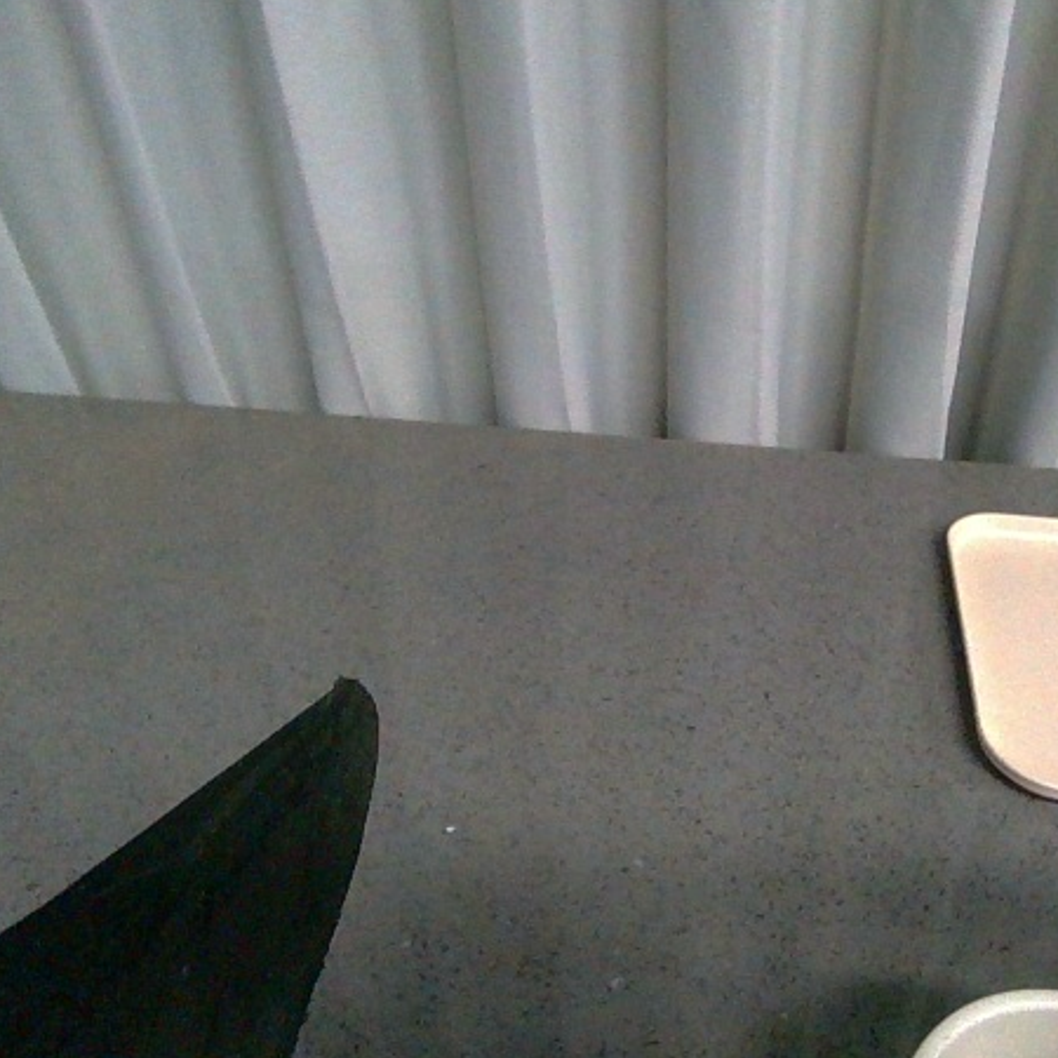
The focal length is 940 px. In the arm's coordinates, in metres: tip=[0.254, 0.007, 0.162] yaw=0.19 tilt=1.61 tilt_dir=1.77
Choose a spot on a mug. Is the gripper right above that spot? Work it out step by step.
Mug: at (1052, 1028)
Going straight down, the gripper lands: below the picture
Gap right in the picture ≈ 0.098 m
Gap up in the picture ≈ 0.078 m
Picture right, in the arm's axes = (cos(yaw), sin(yaw)) = (cos(0.19), sin(0.19)) = (0.982, 0.189)
Picture up, in the arm's axes = (-sin(yaw), cos(yaw)) = (-0.189, 0.982)
Move = gap right · picture right + gap up · picture up = 0.098 · (0.982, 0.189) + 0.078 · (-0.189, 0.982) = (0.081, 0.095) m
Goal = tip + move = (0.254, 0.007) + (0.081, 0.095) = (0.335, 0.102) m
Length of the move = √(0.081² + 0.095²) = 0.125 m
Lined up (within 0.02 m)? 0.125 ≥ 0.02, so no
